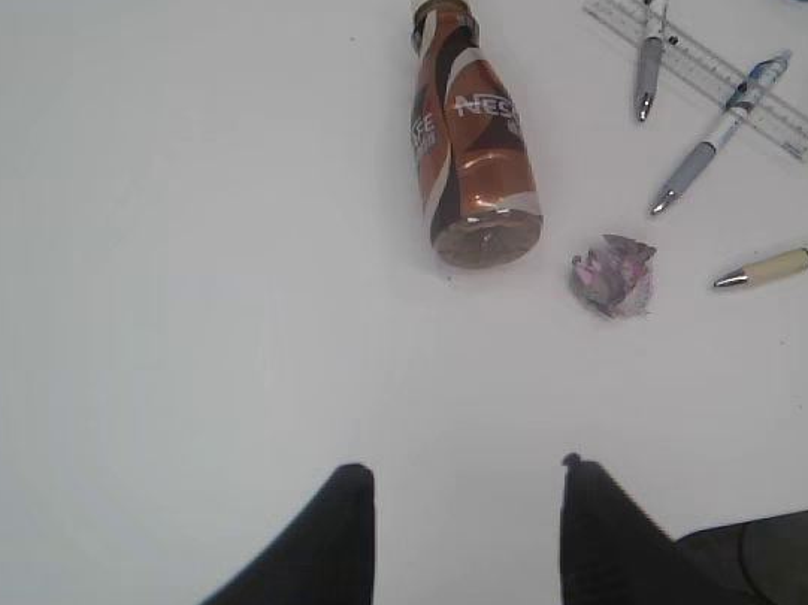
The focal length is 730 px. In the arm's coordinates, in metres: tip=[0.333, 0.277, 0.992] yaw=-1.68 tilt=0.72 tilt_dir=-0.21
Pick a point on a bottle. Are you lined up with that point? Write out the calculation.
Bottle: pixel (471, 138)
Spot straight below the gripper: (416, 563)
Offset right in the image ~ 0.017 m
Offset up in the image ~ 0.192 m
Image right, in the arm's axes = (cos(yaw), sin(yaw)) = (cos(-1.68), sin(-1.68)) = (-0.109, -0.994)
Image up, in the arm's axes = (-sin(yaw), cos(yaw)) = (0.994, -0.109)
Move = offset right * image right + offset up * image up = 0.017 * (-0.109, -0.994) + 0.192 * (0.994, -0.109) = (0.189, -0.038) m
Goal = tip + move = (0.333, 0.277) + (0.189, -0.038) = (0.522, 0.239) m
Length of the move = sqrt(0.189**2 + (-0.038)**2) = 0.193 m
Lined up (within 0.02 m)? 0.193 >= 0.02, so no
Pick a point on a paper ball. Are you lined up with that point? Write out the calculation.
Paper ball: pixel (616, 274)
Spot straight below the gripper: (416, 563)
Offset right in the image ~ 0.096 m
Offset up in the image ~ 0.141 m
Image right, in the arm's axes = (cos(yaw), sin(yaw)) = (cos(-1.68), sin(-1.68)) = (-0.109, -0.994)
Image up, in the arm's axes = (-sin(yaw), cos(yaw)) = (0.994, -0.109)
Move = offset right * image right + offset up * image up = 0.096 * (-0.109, -0.994) + 0.141 * (0.994, -0.109) = (0.130, -0.111) m
Goal = tip + move = (0.333, 0.277) + (0.130, -0.111) = (0.463, 0.166) m
Length of the move = sqrt(0.130**2 + (-0.111)**2) = 0.171 m
Lined up (within 0.02 m)? 0.171 >= 0.02, so no
